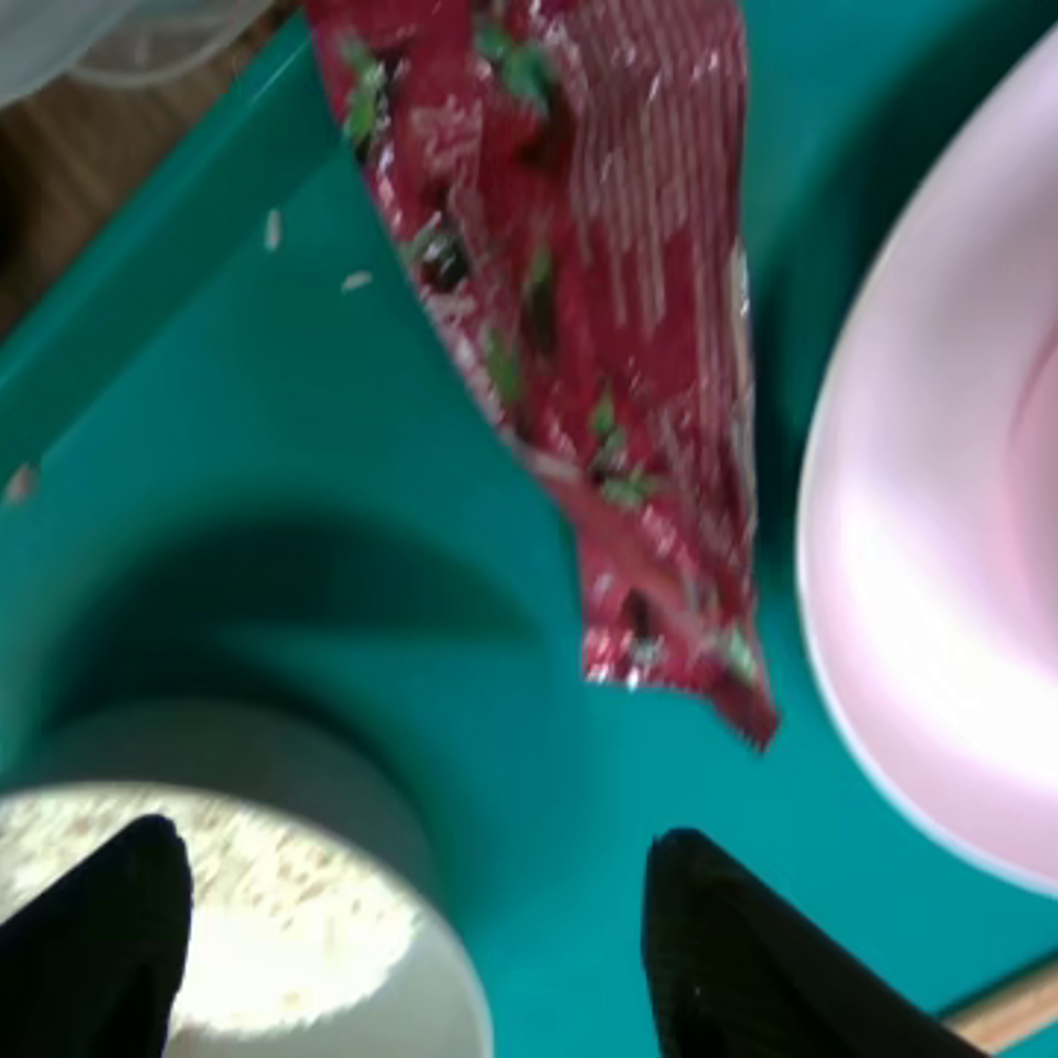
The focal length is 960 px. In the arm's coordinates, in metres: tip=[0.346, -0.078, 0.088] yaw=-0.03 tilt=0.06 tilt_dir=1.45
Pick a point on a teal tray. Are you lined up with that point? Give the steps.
Teal tray: at (283, 542)
Going straight down, the gripper lands at: (413, 518)
Gap right in the picture: about -0.025 m
Gap up in the picture: about -0.006 m
Picture right, in the arm's axes = (cos(yaw), sin(yaw)) = (cos(-0.03), sin(-0.03)) = (1.000, -0.030)
Picture up, in the arm's axes = (-sin(yaw), cos(yaw)) = (0.030, 1.000)
Move = gap right * picture right + gap up * picture up = -0.025 * (1.000, -0.030) + (-0.006) * (0.030, 1.000) = (-0.025, -0.005) m
Target = tip + move = (0.346, -0.078) + (-0.025, -0.005) = (0.321, -0.083) m
Length of the move = sqrt((-0.025)^2 + (-0.005)^2) = 0.025 m
Lined up (within 0.02 m)? 0.025 >= 0.02, so no
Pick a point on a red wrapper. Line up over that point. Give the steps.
Red wrapper: at (545, 113)
Going straight down, the gripper lands at: (413, 518)
Gap right in the picture: about 0.017 m
Gap up in the picture: about 0.071 m
Picture right, in the arm's axes = (cos(yaw), sin(yaw)) = (cos(-0.03), sin(-0.03)) = (1.000, -0.030)
Picture up, in the arm's axes = (-sin(yaw), cos(yaw)) = (0.030, 1.000)
Move = gap right * picture right + gap up * picture up = 0.017 * (1.000, -0.030) + 0.071 * (0.030, 1.000) = (0.019, 0.070) m
Target = tip + move = (0.346, -0.078) + (0.019, 0.070) = (0.365, -0.008) m
Length of the move = sqrt(0.019^2 + 0.070^2) = 0.073 m
Lined up to begin with (within 0.02 m)? 0.073 >= 0.02, so no
